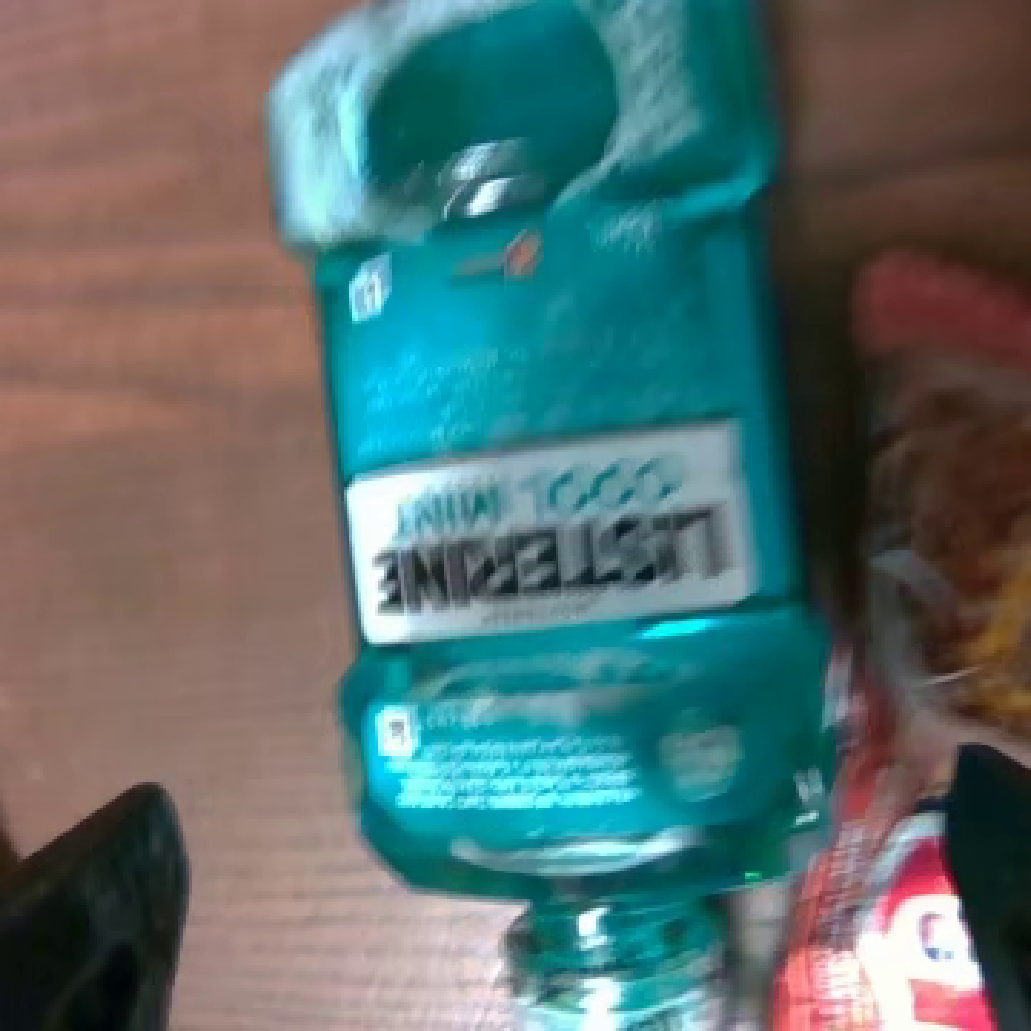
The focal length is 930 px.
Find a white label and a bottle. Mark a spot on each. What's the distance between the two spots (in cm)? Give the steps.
White label: at (591, 531), depth ≈ 12.2 cm
Bottle: at (528, 147), depth ≈ 12.6 cm
Gap across the image ≈ 5.3 cm
Depth gap = 12.6 - 12.2 = 0.4 cm
Distance = √(gap across the image² + depth gap²) = √(5.3² + 0.4²) = 5.3 cm
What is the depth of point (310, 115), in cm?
13.6
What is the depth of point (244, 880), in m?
0.177
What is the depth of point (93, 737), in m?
0.187
